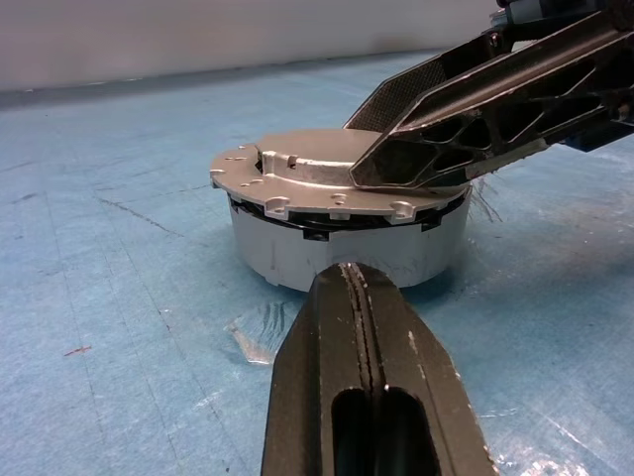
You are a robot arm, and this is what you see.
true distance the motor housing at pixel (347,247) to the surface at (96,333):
9.7cm
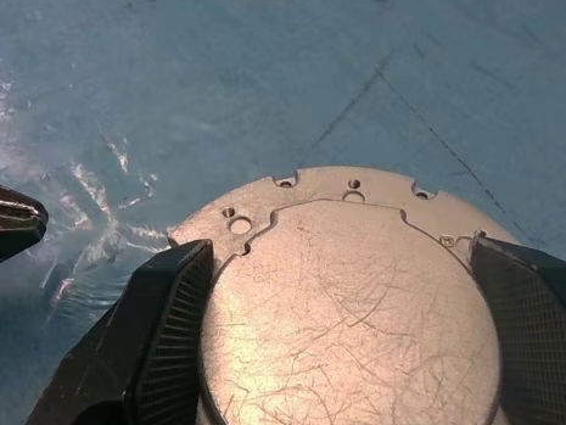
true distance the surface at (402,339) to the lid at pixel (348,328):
1.0cm
